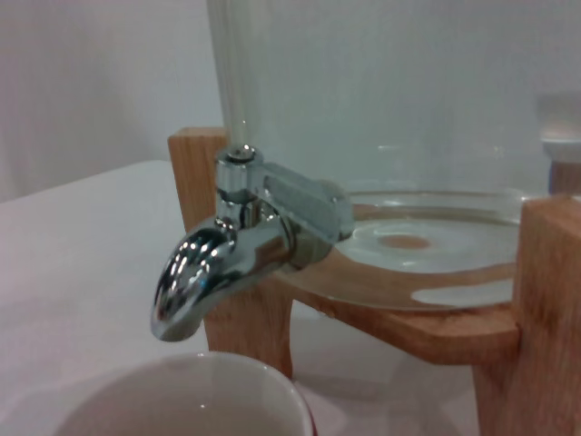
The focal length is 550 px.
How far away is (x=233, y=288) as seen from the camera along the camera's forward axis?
0.17 meters

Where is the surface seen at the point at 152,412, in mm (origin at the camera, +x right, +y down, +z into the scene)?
(-50, 68, 194)

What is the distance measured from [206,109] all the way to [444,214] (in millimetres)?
426

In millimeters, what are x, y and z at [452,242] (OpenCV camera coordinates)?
(63, 9, 224)

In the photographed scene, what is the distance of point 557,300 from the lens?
6.11 inches

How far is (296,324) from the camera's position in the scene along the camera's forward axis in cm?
36.6

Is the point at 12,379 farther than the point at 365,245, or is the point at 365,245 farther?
the point at 12,379

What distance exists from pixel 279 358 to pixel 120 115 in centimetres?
50.8

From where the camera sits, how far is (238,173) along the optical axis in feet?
0.52

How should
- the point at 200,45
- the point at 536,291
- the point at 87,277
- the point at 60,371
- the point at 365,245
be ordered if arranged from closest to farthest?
the point at 536,291 → the point at 365,245 → the point at 60,371 → the point at 87,277 → the point at 200,45

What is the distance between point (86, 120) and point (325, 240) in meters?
0.70

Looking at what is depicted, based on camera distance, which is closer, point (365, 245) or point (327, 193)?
point (327, 193)

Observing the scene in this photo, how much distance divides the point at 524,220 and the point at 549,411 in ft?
0.20

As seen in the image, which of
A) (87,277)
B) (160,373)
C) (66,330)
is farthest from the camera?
(87,277)

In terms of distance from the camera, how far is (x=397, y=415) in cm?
29.0

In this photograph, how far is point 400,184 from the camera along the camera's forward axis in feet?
0.90

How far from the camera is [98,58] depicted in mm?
686

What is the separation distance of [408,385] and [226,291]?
0.18m

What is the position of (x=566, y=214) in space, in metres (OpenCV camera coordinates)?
(0.074, -0.001, 0.153)

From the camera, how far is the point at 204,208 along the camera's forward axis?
0.27m

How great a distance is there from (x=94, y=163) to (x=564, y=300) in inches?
28.88

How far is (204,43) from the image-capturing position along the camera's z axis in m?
0.58

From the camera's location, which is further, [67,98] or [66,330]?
[67,98]
